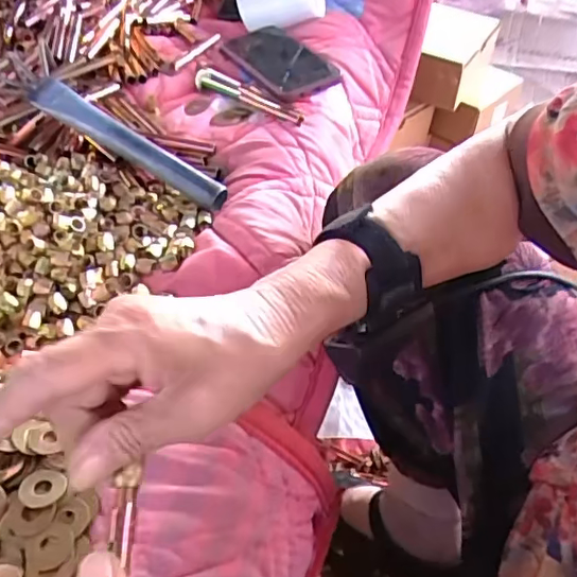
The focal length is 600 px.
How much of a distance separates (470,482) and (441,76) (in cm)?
58.9

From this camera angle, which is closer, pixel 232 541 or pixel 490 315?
pixel 232 541

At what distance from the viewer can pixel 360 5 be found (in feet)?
2.406

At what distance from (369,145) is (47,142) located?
32.6 centimetres

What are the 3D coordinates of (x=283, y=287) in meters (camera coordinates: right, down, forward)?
(-0.002, 0.000, 0.293)

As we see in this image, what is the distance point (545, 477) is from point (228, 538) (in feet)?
0.690

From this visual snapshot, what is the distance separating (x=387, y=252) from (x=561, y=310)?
0.184 meters

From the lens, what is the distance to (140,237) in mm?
481

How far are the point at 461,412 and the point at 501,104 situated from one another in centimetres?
65.3

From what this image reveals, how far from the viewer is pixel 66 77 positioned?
0.629 meters

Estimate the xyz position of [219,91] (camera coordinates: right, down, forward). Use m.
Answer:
(-0.072, -0.204, 0.619)

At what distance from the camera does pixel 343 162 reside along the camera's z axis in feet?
1.940

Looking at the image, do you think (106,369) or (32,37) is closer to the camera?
(106,369)

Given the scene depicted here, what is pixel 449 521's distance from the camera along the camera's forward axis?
1.943 feet

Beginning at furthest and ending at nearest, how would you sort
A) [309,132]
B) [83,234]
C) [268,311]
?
[309,132]
[83,234]
[268,311]

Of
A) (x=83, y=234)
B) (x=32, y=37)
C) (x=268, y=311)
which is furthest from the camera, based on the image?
(x=32, y=37)

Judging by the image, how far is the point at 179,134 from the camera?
1.889ft

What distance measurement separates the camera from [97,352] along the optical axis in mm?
238

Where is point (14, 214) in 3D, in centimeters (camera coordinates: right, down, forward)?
(-21.8, -5.9, 47.3)

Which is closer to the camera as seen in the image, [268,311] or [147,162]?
[268,311]

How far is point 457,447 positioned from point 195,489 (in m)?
0.192

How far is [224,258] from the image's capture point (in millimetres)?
447

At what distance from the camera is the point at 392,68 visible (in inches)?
27.41
